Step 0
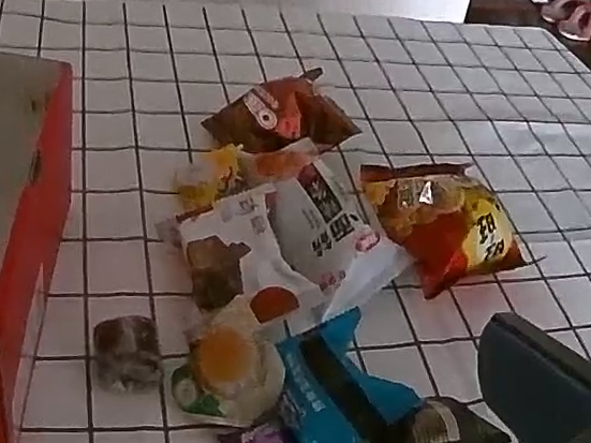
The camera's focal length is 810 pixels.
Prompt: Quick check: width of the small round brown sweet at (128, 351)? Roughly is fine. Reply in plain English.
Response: The small round brown sweet at (128, 351) is approximately 3 cm in width.

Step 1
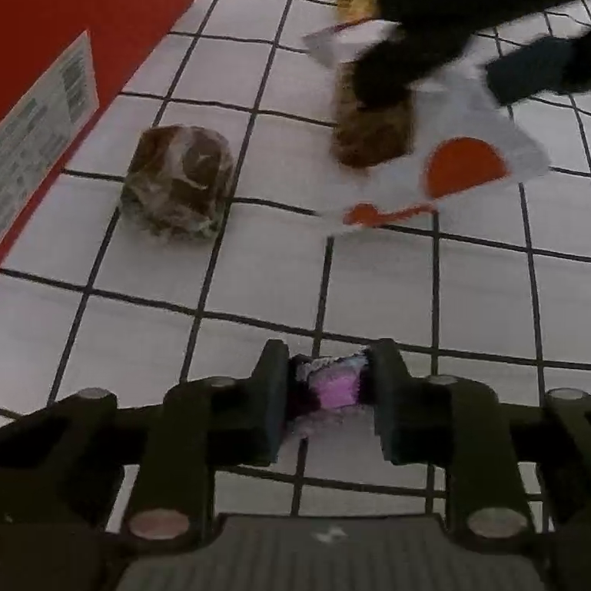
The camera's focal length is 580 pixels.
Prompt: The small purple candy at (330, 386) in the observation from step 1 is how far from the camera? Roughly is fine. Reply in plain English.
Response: The estimated depth of the small purple candy at (330, 386) in the observation from step 1 from the camera is 12 cm.

